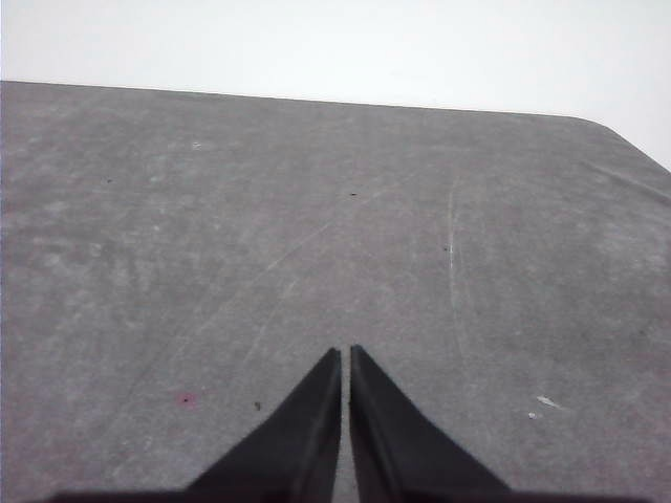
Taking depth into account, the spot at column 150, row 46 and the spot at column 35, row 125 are 0.196 meters apart.
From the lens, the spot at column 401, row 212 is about 0.429 meters away.
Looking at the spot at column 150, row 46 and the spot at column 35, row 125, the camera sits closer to the spot at column 35, row 125.
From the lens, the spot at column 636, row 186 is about 0.517 meters away.
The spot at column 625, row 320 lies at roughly 0.325 meters from the camera.
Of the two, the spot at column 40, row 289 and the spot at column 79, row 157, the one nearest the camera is the spot at column 40, row 289.
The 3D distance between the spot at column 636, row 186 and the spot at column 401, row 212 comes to 0.282 meters.
